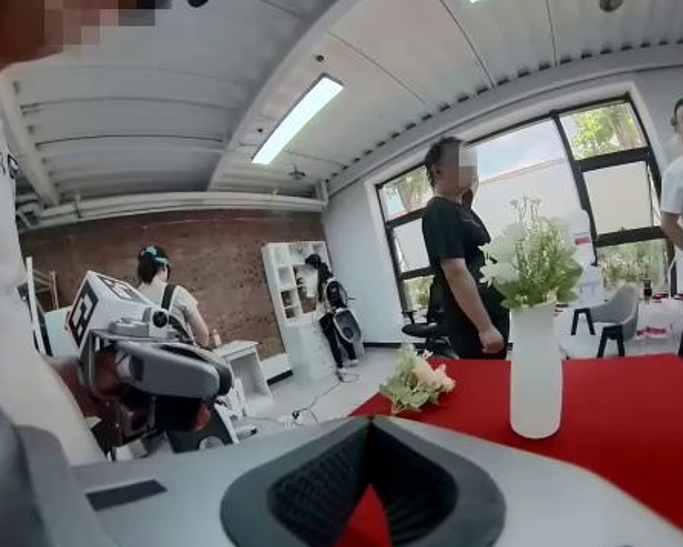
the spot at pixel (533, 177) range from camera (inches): 83
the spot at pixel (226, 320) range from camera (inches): 117
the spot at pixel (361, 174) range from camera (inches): 135
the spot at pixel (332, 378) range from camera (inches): 113
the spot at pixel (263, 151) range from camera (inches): 85
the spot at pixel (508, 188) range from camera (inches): 92
